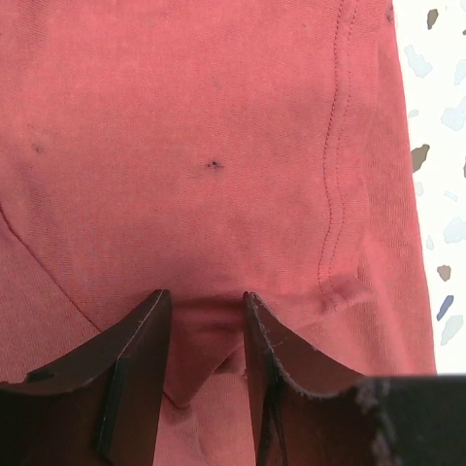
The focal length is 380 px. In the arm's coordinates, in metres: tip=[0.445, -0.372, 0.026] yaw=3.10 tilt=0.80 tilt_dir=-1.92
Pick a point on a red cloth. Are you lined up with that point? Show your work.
Red cloth: pixel (114, 150)
Spot straight below the gripper: (204, 297)
Gap right in the image ~ -0.033 m
Gap up in the image ~ 0.056 m
Image right, in the arm's axes = (cos(yaw), sin(yaw)) = (cos(3.10), sin(3.10)) = (-0.999, 0.042)
Image up, in the arm's axes = (-sin(yaw), cos(yaw)) = (-0.042, -0.999)
Move = gap right * image right + gap up * image up = -0.033 * (-0.999, 0.042) + 0.056 * (-0.042, -0.999) = (0.031, -0.057) m
Goal = tip + move = (0.445, -0.372) + (0.031, -0.057) = (0.476, -0.429) m
Length of the move = sqrt(0.031**2 + (-0.057)**2) = 0.065 m
Lined up (within 0.02 m)? 0.065 >= 0.02, so no
